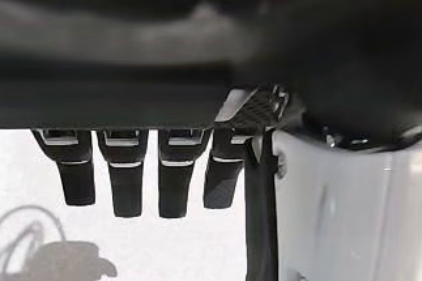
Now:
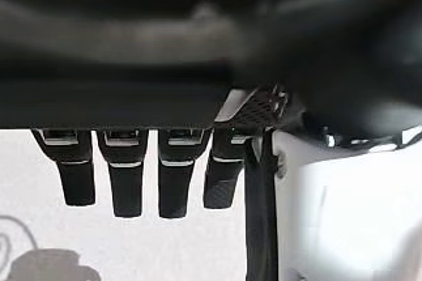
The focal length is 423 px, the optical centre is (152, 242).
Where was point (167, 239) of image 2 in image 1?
[193, 252]
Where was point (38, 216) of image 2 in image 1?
[63, 216]
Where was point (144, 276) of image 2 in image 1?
out of view
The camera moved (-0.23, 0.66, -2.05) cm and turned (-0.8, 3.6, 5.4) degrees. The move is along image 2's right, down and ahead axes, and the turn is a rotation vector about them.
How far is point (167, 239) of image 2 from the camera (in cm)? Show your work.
Same point in image 1: (193, 252)
Lens distortion: small
With the camera's turn undone = (193, 252) rotated by (0.8, -3.6, -5.4) degrees = (167, 243)
Parallax in y = 243 − 239 = 4 px, too small to triangulate
Estimated depth ≈ 64.6 cm
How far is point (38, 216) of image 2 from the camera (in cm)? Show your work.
Same point in image 1: (63, 216)
Lens distortion: small
With the camera's turn undone = (63, 216) rotated by (0.8, -3.6, -5.4) degrees = (32, 220)
Parallax in x = 32 − 38 = -6 px, too small to triangulate
Estimated depth ≈ 59.8 cm
